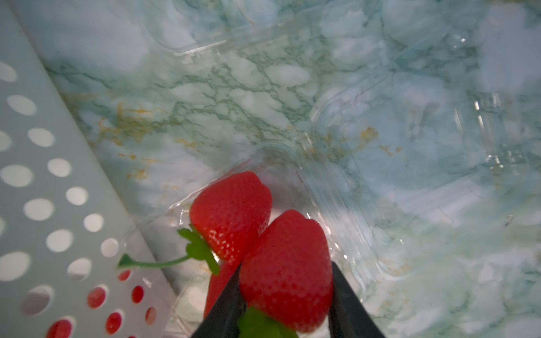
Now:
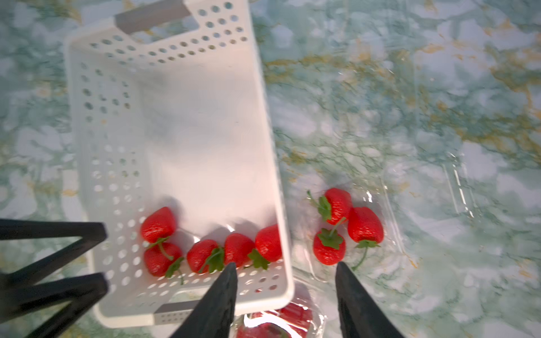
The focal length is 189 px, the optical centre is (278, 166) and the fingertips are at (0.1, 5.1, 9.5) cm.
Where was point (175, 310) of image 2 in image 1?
out of view
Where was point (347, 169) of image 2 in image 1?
[247, 126]
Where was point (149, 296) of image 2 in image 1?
out of view
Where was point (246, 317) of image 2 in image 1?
out of view
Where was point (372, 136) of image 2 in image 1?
[285, 35]
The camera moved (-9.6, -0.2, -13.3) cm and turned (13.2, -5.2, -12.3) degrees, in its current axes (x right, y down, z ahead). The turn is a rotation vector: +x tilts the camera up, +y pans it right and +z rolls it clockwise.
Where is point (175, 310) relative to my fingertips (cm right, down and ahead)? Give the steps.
Match in image 1: out of view, so can't triangulate
Depth by eye ≈ 17.9 cm
Right of the camera ≈ -9.9 cm
Down from the camera ≈ 12.8 cm
Offset = (right, down, depth) - fingertips = (-9.9, 12.8, 17.9) - (0.1, 5.1, 9.5) = (-10.0, 7.7, 8.4) cm
Between the fingers? no
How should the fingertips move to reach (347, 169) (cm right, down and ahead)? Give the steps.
Match in image 1: (247, 126)
Lens distortion: small
Corrected for the turn = (247, 126) rotated by (-13.2, 5.2, 12.3) degrees = (269, 166)
Parallax in x = 269 - 347 = -78 px
Pixels from centre = 269 - 278 = -9 px
Depth = (focal length · move right - pixels from centre · move ahead) / parallax = (189 · (-9.6) - (-9) · (-13.3)) / (-78) = (-1814.4 - 119.7) / (-78) = -1934.1 / (-78) = 24.8 cm
Right of the camera = (x - centre x) · depth / focal length = (347 - 278) · 24.8 / 189 = 9.1 cm
Down from the camera = (y - centre y) · depth / focal length = (169 - 166) · 24.8 / 189 = 0.4 cm
Offset = (right, down, depth) - fingertips = (9.1, 0.4, 24.8) - (0.1, 5.1, 9.5) = (9.0, -4.7, 15.3) cm
Between the fingers? no
